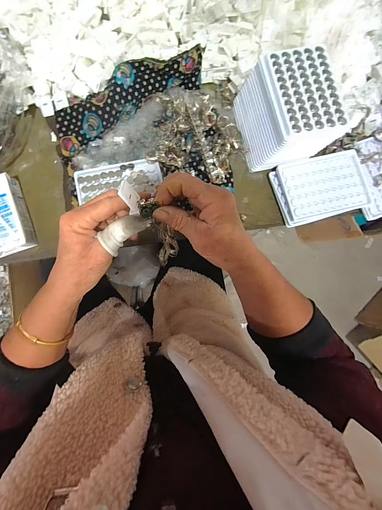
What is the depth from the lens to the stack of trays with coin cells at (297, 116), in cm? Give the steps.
Edge pixels: (273, 51), (304, 158)
True size across the line of sight ≈ 16.5 cm
Size in the image = sqrt((304 - 273)^2 + (158 - 51)^2) = 111 px
Focal length ≈ 240 px
Distance from the camera = focal length * true size / size in the image = 240 * 16.5 / 111 = 35.7 cm
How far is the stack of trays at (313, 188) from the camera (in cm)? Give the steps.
Edge pixels: (275, 197), (364, 173)
True size across the line of sight ≈ 14.8 cm
Size in the image = sqrt((364 - 275)^2 + (197 - 173)^2) = 92 px
Distance from the camera = focal length * true size / size in the image = 240 * 14.8 / 92 = 38.6 cm
